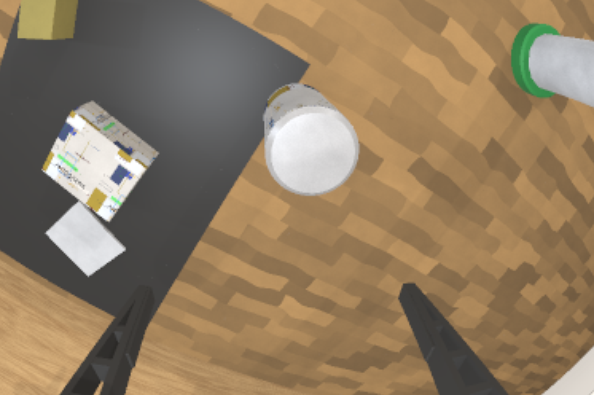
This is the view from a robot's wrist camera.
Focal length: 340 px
- Quick check: fingertips to the can, along the approach axis, how far? [mm] Roughly is fine.
- 117 millimeters
- which direction should the robot hand go, and how much, to face the cube at (46, 16) straight on
[mm] Roughly is fine.
- Left by 206 millimeters and up by 132 millimeters
- Give the along-axis distance from the fingertip plane to the box at (97, 160). [mm] Roughly is fine.
- 193 millimeters
- In the wrist camera image, what side-to-side and up-down translation aligns the tool tip with the can? [mm] Roughly is fine.
- Right by 25 millimeters and up by 27 millimeters
- How deep is the cube at (46, 16) relative to the fingertips, in the gripper's pointing direction? [mm] Roughly is fine.
- 200 millimeters
- What is the Euclidean distance from the gripper fingertips to the tile at (85, 239)? [mm] Roughly is fine.
- 358 millimeters
